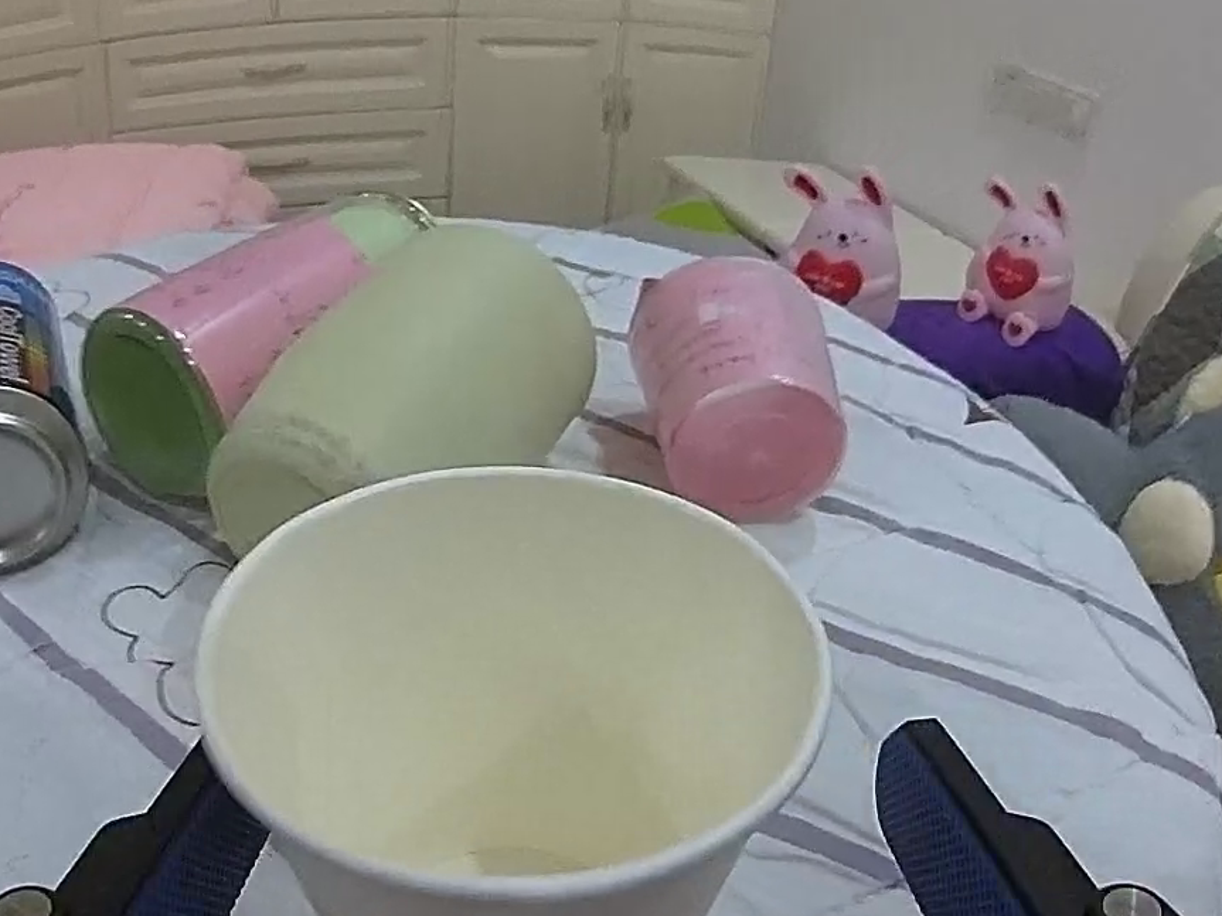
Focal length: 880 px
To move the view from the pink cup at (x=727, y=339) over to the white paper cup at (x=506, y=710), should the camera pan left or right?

Left.

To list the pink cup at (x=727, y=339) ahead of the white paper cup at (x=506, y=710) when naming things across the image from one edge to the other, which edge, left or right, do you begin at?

Right.

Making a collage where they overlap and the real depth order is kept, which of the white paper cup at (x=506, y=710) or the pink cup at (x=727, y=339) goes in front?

The white paper cup.

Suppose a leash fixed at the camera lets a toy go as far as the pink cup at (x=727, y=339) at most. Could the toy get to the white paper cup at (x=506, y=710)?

Yes.

